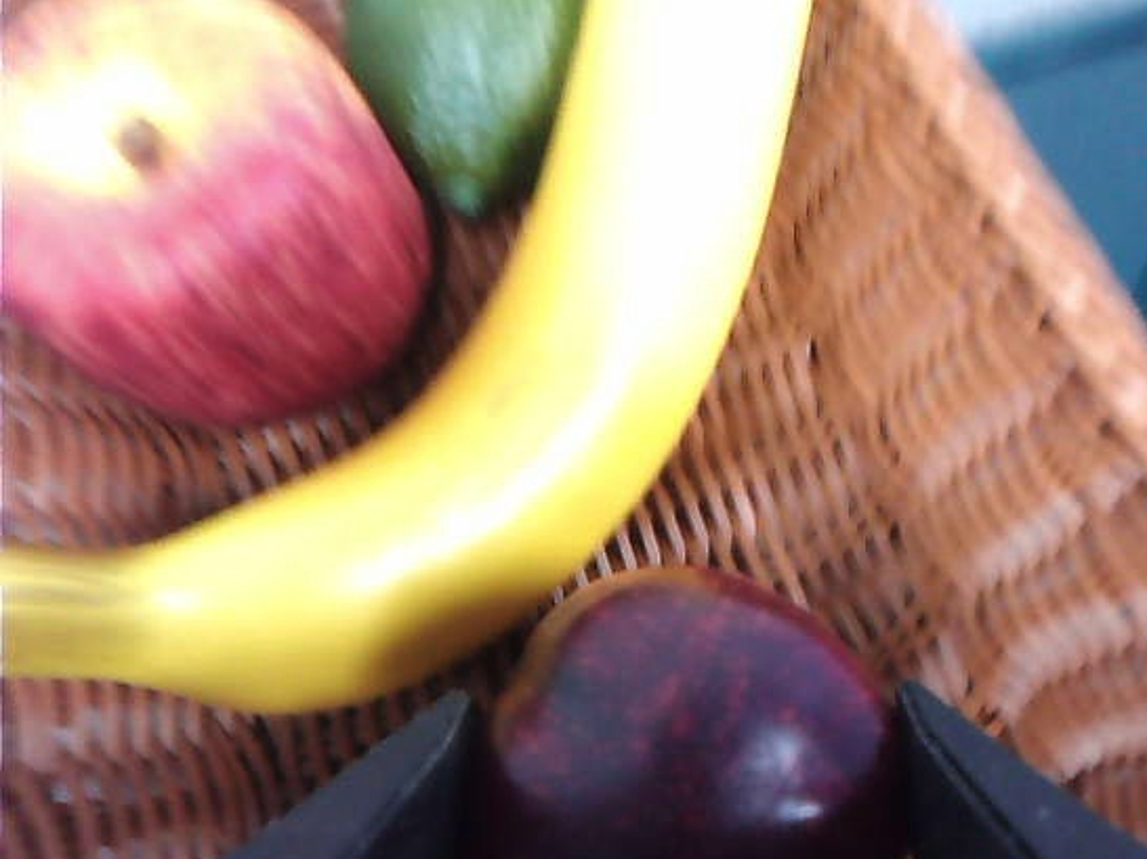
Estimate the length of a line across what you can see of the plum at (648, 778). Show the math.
Real size ~ 4.8 cm
Opposite edges: (471, 778), (904, 778)
Size in the image = 904 - 471 = 433 px
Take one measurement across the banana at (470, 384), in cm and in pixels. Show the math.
Real size ~ 14.5 cm
Opposite edges: (157, 688), (800, 65)
Size in the image = sqrt((800 - 157)**2 + (688 - 65)**2) = 895 px
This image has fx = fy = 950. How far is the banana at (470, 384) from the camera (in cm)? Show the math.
Distance = focal length * real size / size in the image = 950 * 14.5 / 895 = 15.4 cm
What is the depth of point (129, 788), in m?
0.151
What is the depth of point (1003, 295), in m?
0.161
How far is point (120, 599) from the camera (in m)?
0.128
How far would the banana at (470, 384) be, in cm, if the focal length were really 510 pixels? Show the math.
Distance = focal length * real size / size in the image = 510 * 14.5 / 895 = 8.3 cm
